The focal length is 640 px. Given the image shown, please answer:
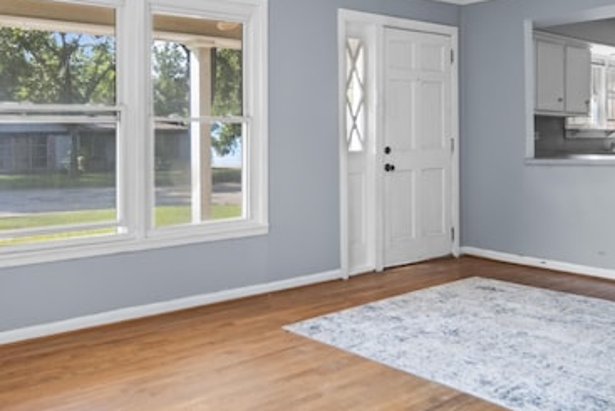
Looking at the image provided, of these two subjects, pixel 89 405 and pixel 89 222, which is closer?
pixel 89 405

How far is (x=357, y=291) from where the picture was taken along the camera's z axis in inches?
201

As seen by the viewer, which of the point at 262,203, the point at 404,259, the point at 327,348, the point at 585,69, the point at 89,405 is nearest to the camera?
the point at 89,405

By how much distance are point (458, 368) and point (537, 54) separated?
4.40m

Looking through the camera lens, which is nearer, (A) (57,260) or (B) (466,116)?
(A) (57,260)

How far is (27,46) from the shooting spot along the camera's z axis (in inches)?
149

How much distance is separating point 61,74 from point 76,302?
4.73ft

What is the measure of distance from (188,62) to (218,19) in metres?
0.42

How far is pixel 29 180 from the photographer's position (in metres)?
3.80

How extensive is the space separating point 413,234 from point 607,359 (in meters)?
2.84

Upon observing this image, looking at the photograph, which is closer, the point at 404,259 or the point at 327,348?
the point at 327,348

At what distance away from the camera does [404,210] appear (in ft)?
20.2

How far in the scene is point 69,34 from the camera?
155 inches

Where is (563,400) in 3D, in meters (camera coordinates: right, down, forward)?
(1.15, 0.87, 2.97)

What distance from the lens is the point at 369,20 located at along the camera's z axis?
564 cm

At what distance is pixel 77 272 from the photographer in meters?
3.97

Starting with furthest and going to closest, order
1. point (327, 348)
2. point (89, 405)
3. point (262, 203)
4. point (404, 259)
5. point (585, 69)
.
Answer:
point (585, 69), point (404, 259), point (262, 203), point (327, 348), point (89, 405)

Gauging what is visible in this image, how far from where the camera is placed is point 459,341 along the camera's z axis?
3.81 meters

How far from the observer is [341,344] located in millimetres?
3740

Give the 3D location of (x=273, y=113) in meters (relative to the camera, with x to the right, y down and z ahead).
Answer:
(-0.27, -0.72, 4.97)

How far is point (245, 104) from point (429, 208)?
241cm

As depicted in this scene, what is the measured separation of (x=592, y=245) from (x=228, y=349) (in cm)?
357

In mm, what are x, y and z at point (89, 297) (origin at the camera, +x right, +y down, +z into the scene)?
(-1402, 591, 4027)
